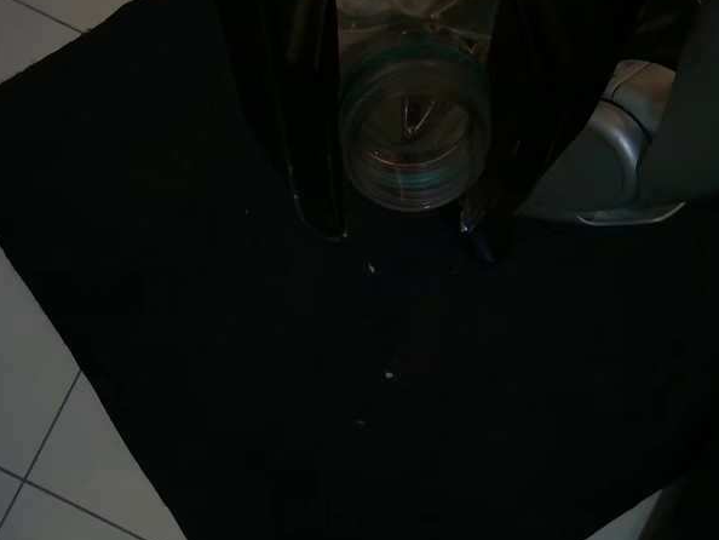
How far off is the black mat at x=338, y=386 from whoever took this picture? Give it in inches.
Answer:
25.8 in.
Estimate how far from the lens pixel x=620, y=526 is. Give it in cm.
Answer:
63.5 cm.
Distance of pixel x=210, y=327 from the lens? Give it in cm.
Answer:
65.3 cm.
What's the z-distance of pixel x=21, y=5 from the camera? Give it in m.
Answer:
0.688 m.
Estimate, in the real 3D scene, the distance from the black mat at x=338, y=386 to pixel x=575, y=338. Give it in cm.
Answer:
32.8 cm.
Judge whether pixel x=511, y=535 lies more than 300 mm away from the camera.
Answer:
Yes.
